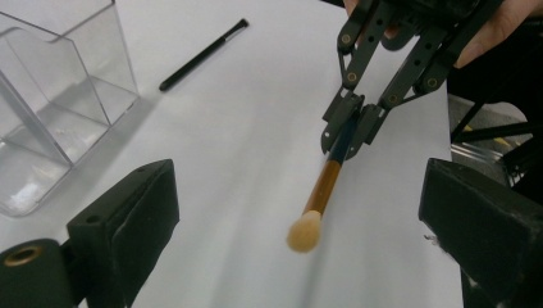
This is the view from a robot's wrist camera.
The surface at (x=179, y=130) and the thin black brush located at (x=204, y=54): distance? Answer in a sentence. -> Between the surface at (x=179, y=130) and the thin black brush located at (x=204, y=54), the distance is 99 millimetres.
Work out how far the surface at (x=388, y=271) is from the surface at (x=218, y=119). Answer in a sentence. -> The surface at (x=218, y=119) lies at a distance from the surface at (x=388, y=271) of about 182 millimetres.
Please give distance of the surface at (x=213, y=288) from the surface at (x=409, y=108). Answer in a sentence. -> The surface at (x=409, y=108) lies at a distance from the surface at (x=213, y=288) of about 268 millimetres.
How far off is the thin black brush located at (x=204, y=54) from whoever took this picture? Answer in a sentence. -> Seen from the camera, the thin black brush located at (x=204, y=54) lies at a depth of 288 millimetres.
